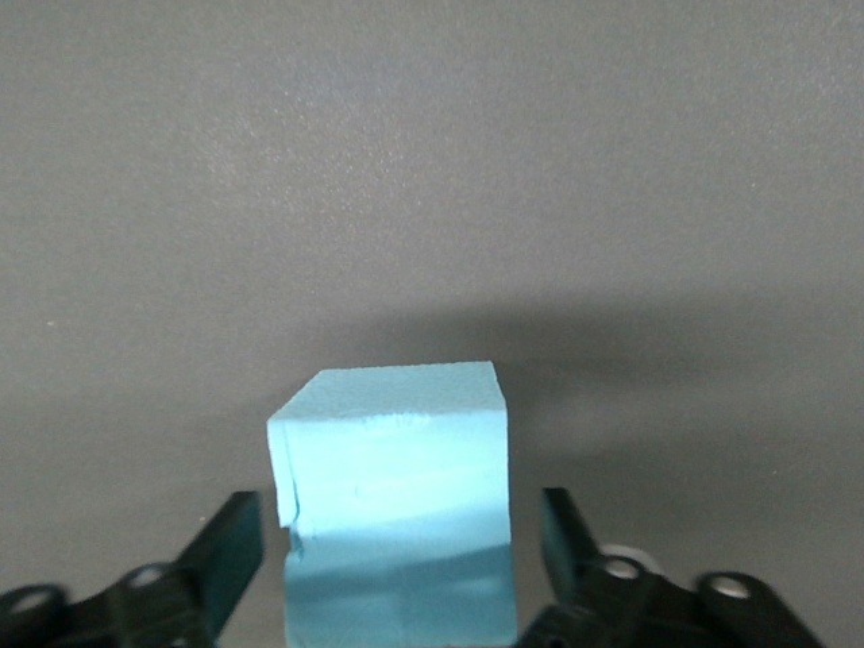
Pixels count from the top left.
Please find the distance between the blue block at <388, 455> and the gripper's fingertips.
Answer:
Roughly 5.6 centimetres
